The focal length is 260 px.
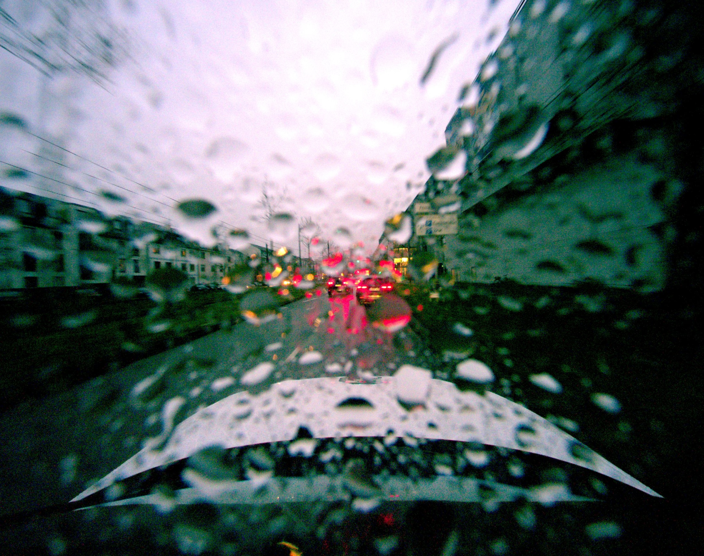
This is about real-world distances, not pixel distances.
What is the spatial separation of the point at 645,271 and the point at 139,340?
2117 centimetres

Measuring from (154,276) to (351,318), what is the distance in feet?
170

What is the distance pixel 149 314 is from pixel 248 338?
7.97 m

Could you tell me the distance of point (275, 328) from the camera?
26.0ft

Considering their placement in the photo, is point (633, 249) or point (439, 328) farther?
point (633, 249)

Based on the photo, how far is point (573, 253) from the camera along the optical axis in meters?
17.9

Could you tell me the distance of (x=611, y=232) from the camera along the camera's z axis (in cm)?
1517

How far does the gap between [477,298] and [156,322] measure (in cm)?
1292

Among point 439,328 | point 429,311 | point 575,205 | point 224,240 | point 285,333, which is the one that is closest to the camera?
point 439,328

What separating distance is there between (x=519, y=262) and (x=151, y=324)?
1042 inches

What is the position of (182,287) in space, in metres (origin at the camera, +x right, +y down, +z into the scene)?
(-25.82, 1.67, 38.90)

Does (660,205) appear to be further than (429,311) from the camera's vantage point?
Yes

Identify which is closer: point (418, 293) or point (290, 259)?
point (418, 293)

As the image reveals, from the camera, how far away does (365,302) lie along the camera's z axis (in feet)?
40.8

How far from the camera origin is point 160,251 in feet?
164

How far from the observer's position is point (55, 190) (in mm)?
5014

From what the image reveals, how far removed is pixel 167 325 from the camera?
7.88 meters

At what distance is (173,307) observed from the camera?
1385 cm

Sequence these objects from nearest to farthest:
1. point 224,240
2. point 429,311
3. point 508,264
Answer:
point 429,311, point 508,264, point 224,240

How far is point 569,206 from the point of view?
18136 mm

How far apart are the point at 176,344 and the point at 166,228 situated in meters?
65.3

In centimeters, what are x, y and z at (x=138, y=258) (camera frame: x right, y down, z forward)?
(-3748, -314, 4522)

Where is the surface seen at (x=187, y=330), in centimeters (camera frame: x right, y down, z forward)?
(-461, 146, 718)
